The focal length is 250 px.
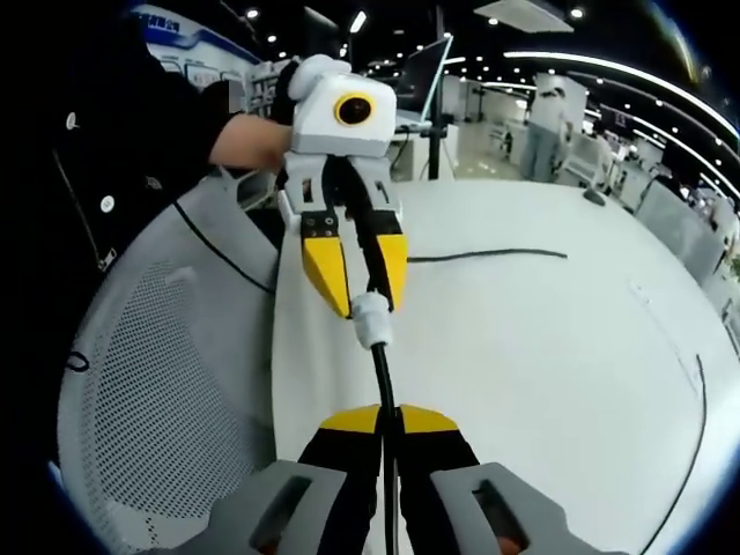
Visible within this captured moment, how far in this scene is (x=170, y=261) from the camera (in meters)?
0.17

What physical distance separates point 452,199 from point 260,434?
0.52 m

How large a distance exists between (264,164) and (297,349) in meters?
0.22

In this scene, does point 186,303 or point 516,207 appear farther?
point 516,207

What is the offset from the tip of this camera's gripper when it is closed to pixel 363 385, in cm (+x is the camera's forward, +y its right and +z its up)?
(7.8, -1.7, -2.5)

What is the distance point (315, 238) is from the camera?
0.14 meters

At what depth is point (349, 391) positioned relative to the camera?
20.0 centimetres

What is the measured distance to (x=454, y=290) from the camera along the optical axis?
0.935ft

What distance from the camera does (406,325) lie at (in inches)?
9.88

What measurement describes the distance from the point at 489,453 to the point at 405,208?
0.41 metres

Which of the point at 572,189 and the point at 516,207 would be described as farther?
the point at 572,189

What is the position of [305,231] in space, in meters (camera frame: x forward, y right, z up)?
(0.140, -0.043, 0.033)

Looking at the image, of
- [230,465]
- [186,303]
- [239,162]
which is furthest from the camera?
[239,162]

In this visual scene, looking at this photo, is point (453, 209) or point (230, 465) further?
point (453, 209)

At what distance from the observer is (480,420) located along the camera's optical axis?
0.564ft

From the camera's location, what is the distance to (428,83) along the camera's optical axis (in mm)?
411

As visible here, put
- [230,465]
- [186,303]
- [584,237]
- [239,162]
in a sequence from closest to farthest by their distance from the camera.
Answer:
1. [230,465]
2. [186,303]
3. [239,162]
4. [584,237]

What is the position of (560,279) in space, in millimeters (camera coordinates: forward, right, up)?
(292, 271, 12)

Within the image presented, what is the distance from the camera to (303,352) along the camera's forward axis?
0.23 m

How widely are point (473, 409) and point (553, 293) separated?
20.8 cm

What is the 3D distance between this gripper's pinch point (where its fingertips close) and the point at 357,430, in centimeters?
5.0

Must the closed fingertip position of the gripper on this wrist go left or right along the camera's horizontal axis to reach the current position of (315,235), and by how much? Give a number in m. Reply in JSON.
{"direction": "left", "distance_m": 0.042}

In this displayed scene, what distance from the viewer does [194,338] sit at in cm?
17.1

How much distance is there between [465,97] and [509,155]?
184.6 centimetres

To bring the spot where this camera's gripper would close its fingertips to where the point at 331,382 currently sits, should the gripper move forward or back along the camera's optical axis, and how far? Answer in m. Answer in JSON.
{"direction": "forward", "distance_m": 0.081}

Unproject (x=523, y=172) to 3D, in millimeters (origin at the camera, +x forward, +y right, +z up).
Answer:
(2676, 1991, 1574)
